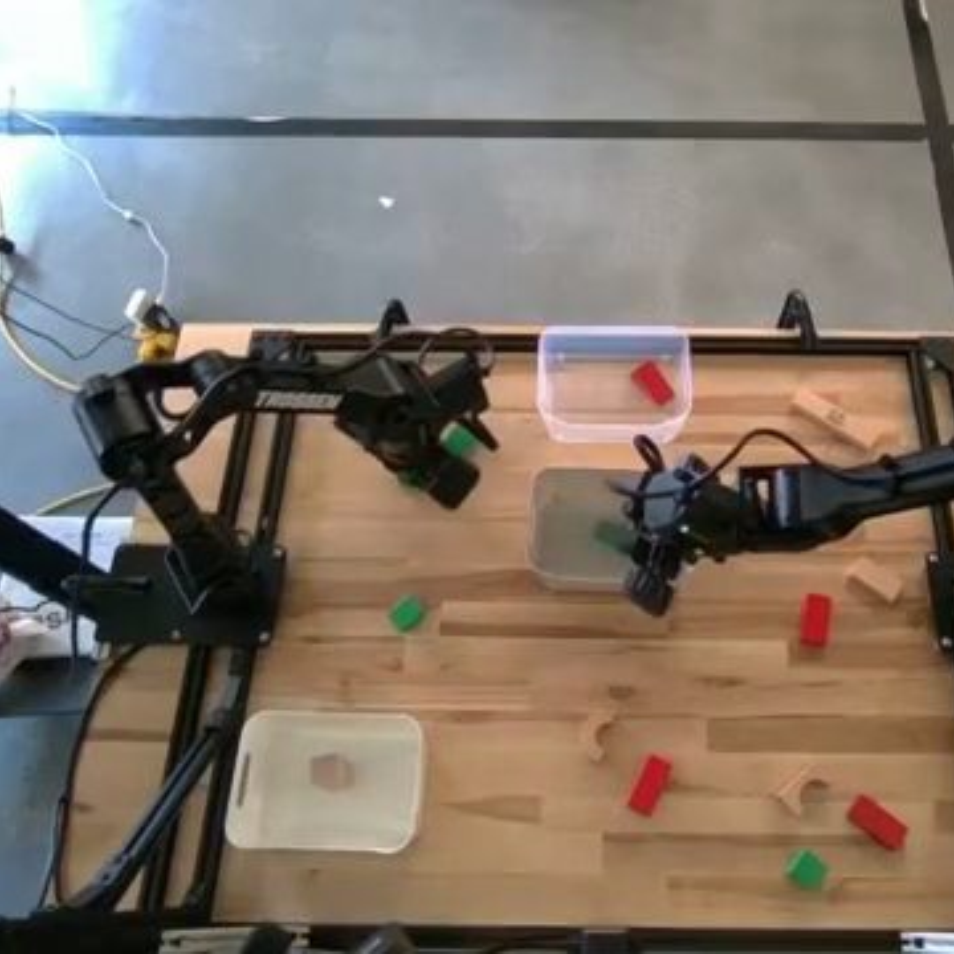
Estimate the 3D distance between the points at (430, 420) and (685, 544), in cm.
30.1
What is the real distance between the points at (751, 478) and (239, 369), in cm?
47.4
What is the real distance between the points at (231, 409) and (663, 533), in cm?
42.3
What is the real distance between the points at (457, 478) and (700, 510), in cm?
36.7
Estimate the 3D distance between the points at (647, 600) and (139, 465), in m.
0.483
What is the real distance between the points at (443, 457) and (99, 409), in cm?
41.7
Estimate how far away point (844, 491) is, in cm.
74.9
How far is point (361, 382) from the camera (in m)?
0.834
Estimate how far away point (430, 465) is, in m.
1.031
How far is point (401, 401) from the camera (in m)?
0.861
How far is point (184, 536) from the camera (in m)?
0.849
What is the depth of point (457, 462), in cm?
102.9
